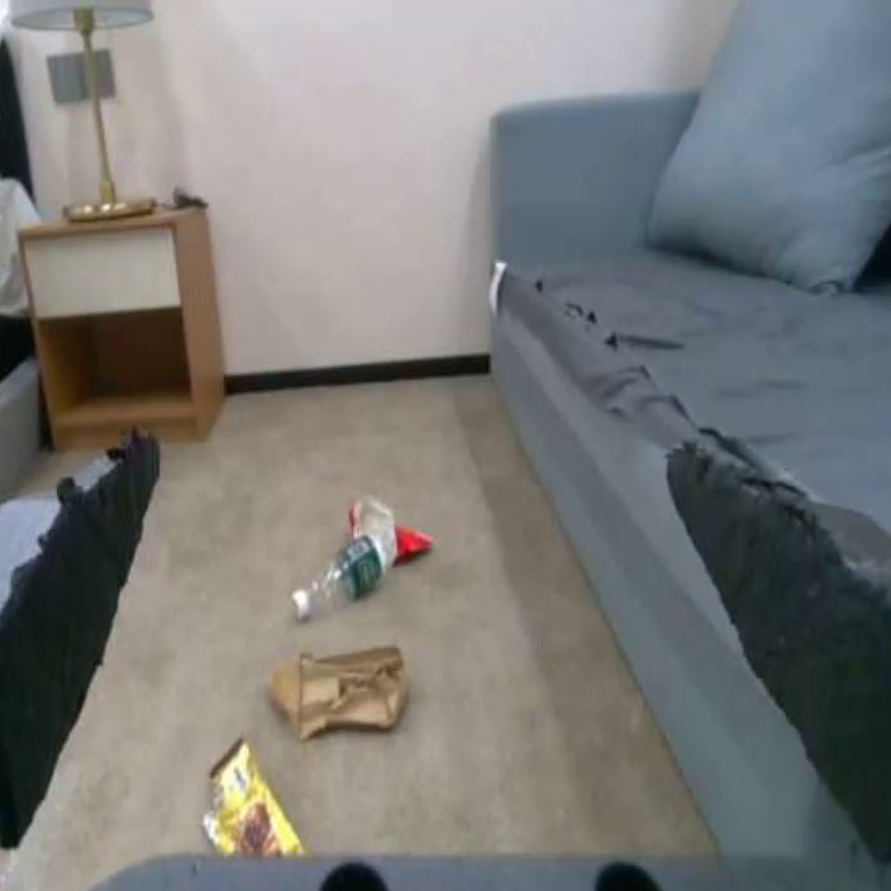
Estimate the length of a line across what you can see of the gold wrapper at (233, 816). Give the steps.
Actual size ≈ 7.9 cm
Edge pixels: (207, 831), (273, 795)
Size in pixels = √((273 − 207)² + (831 − 795)²) = 75 px
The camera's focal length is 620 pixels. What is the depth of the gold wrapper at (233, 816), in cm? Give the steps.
Depth = focal length × actual size ÷ size in pixels = 620 × 7.9 ÷ 75 = 65.3 cm
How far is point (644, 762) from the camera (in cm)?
72.0
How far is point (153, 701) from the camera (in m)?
0.856
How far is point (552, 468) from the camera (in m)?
1.136
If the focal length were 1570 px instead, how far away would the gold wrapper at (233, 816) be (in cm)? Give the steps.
Depth = focal length × actual size ÷ size in pixels = 1570 × 7.9 ÷ 75 = 165.4 cm
